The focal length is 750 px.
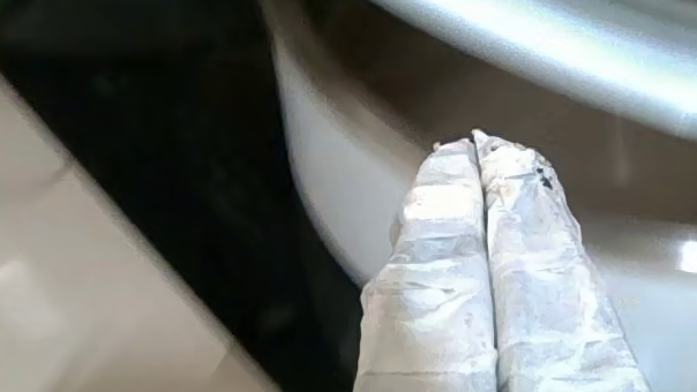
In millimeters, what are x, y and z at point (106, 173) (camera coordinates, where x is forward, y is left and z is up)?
(360, 113, 10)

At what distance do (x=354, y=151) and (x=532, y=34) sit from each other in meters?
0.072

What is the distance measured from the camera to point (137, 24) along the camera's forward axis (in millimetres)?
431

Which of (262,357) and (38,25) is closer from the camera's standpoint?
(262,357)

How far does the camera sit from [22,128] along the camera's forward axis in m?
0.382

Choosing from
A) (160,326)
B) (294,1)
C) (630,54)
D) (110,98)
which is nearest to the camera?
(630,54)

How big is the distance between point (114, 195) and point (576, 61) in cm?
24.7

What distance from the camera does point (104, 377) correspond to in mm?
292

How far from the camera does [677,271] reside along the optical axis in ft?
0.625

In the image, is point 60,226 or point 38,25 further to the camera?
point 38,25

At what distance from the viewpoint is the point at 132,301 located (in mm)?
313

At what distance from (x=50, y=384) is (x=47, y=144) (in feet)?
0.430

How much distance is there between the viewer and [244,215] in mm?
339

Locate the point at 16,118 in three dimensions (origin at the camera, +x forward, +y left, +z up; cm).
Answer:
(38.7, 16.5, 3.9)

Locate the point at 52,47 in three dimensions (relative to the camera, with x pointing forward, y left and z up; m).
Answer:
(0.421, 0.161, 0.081)

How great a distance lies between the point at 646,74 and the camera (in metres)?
0.159

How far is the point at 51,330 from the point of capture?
0.307 meters

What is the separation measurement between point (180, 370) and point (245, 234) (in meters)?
0.067

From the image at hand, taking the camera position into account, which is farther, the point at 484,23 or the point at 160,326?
the point at 160,326

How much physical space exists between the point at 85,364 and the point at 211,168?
10.7cm

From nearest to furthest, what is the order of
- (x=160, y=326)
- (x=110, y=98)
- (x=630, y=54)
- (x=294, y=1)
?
(x=630, y=54)
(x=294, y=1)
(x=160, y=326)
(x=110, y=98)

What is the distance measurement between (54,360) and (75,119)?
13.6 centimetres

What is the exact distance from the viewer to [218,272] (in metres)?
0.319
